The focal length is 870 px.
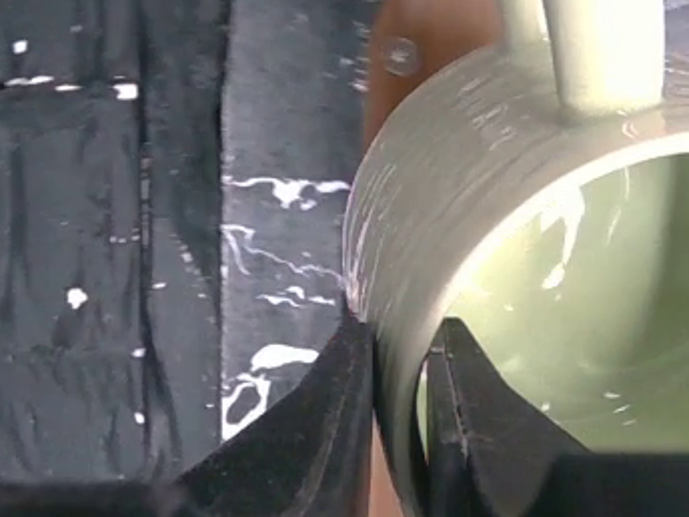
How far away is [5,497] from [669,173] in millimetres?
163

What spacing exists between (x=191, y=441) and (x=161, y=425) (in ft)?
0.043

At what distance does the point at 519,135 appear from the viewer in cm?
13.0

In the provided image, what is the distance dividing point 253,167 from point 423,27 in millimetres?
81

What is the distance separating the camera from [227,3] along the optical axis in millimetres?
298

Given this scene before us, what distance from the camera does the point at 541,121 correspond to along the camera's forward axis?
0.129 metres

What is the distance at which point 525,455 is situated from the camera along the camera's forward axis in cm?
8.3

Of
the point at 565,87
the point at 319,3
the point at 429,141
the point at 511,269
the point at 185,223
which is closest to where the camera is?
the point at 565,87

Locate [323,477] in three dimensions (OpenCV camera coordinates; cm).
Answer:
(-0.2, 2.0, 7.9)

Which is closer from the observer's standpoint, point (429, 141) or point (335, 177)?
point (429, 141)

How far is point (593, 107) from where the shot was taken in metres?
0.122

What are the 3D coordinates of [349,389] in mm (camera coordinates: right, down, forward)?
(1, 16, 105)

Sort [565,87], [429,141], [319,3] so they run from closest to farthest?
[565,87] → [429,141] → [319,3]

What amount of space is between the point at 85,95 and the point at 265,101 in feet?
0.204

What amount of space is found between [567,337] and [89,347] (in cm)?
20.4

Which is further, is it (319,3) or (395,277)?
(319,3)

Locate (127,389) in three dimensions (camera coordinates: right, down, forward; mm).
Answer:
(-81, 49, 339)

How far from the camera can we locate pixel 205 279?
1.079 ft

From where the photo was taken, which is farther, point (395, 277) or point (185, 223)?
point (185, 223)

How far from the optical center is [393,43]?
0.906 feet

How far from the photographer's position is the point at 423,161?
148 mm

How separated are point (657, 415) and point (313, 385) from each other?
10.7cm

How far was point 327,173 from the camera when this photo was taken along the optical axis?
31.5cm
